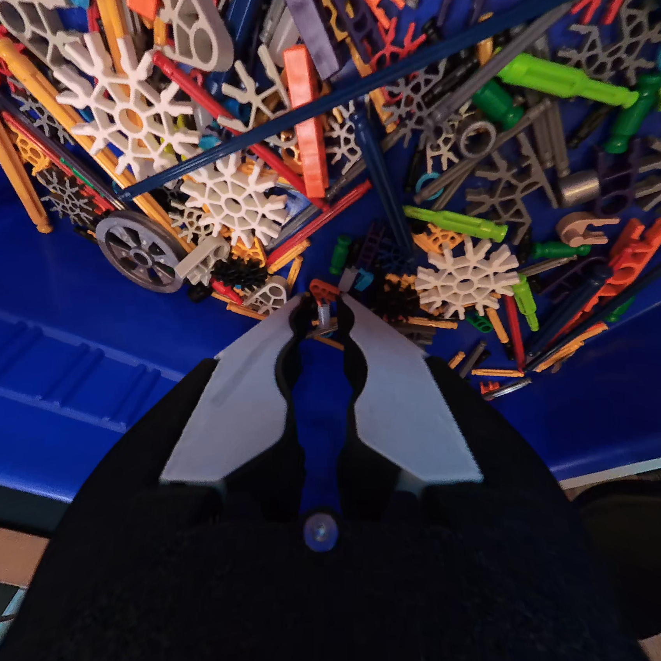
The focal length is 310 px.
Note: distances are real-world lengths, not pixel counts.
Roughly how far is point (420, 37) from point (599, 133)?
5.9 centimetres

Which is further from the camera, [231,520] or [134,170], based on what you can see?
[134,170]

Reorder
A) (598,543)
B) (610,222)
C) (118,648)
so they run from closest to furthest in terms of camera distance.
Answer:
(118,648)
(610,222)
(598,543)

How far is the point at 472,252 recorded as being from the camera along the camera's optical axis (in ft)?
0.377

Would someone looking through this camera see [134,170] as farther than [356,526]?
Yes

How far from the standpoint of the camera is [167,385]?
13.2 cm

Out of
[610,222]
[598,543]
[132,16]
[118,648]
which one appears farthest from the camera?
[598,543]

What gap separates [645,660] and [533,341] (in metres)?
0.125

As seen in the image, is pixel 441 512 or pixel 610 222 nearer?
pixel 441 512

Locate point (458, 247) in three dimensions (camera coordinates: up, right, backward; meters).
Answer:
(0.032, 0.050, -0.124)

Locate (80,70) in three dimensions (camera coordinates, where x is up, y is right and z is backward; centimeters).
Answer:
(8.3, -7.9, -9.9)

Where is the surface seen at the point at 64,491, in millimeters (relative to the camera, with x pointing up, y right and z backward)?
(-54, -89, -103)

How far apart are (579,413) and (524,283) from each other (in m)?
0.069

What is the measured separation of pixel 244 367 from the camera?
0.300ft

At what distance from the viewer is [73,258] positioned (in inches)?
5.61

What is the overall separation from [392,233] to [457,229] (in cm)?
2.5

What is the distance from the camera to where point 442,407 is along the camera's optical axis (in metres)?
0.079

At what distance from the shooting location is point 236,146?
0.292 ft

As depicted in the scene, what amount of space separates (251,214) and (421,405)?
0.289 feet

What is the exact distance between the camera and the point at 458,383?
0.087 metres

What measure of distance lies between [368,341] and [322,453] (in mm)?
66

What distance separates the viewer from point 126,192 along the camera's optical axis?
10.2cm

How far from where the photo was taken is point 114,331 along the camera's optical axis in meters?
0.134
